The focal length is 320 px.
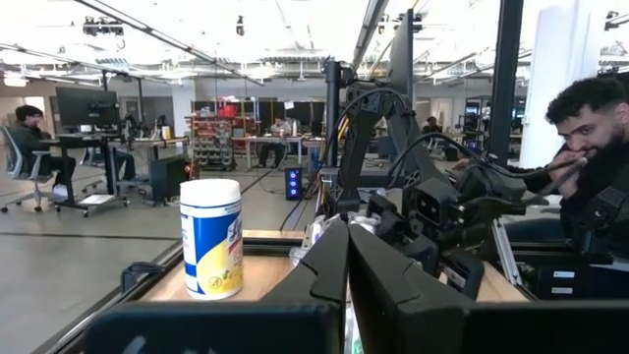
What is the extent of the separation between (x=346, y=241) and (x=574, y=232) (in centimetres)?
88.0

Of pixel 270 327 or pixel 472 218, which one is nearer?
pixel 270 327

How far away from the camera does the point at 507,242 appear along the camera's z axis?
65.8cm

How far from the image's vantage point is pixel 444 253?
0.389m

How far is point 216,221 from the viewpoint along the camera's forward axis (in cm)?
53.2

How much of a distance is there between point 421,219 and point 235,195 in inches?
12.28

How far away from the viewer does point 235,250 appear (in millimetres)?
565

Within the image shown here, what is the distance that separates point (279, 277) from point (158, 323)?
2.029ft

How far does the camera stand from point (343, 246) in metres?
0.087

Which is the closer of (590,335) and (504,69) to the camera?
(590,335)

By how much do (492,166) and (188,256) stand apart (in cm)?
49.5

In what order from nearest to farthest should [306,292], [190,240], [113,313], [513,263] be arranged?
[113,313] → [306,292] → [190,240] → [513,263]

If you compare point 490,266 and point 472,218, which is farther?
point 490,266

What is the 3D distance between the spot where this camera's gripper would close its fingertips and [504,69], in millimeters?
669

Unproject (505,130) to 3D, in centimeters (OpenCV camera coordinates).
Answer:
(38.5, -10.5, 64.7)

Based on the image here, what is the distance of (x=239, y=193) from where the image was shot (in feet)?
1.857

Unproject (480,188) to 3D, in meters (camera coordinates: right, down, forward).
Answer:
(0.209, 0.009, 0.407)

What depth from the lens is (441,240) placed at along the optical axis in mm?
386

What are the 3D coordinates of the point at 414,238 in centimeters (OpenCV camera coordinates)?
(12.3, 7.2, 40.6)

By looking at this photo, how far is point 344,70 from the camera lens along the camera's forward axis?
1.016 metres

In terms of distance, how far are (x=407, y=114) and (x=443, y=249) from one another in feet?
0.797

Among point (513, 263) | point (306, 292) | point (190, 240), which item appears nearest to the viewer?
point (306, 292)

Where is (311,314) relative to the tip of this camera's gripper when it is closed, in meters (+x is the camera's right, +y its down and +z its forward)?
(-0.011, -0.004, -0.075)

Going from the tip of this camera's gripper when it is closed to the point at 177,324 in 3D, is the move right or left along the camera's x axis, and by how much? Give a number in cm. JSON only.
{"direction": "left", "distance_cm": 2.6}

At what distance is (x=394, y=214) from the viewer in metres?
0.428

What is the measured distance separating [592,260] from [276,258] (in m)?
0.714

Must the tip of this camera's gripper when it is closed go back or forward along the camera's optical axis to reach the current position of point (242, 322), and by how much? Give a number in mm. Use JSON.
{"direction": "back", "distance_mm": 74}
